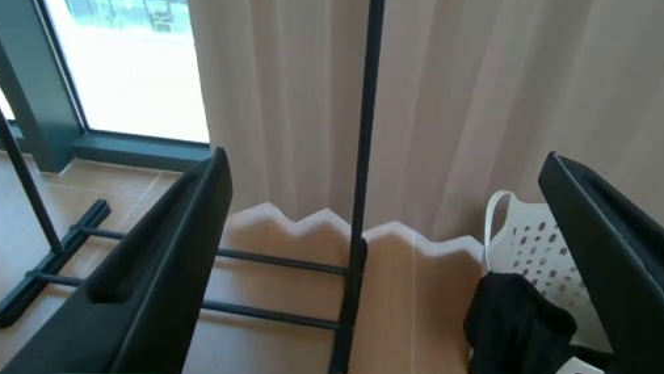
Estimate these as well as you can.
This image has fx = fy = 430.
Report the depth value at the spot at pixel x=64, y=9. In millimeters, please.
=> 1274 mm
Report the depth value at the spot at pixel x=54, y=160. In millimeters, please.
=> 1380 mm
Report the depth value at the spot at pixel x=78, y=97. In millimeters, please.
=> 1422 mm
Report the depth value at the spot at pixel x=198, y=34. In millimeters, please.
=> 934 mm
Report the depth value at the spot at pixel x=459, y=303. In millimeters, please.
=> 1048 mm
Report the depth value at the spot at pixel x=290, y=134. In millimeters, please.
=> 1055 mm
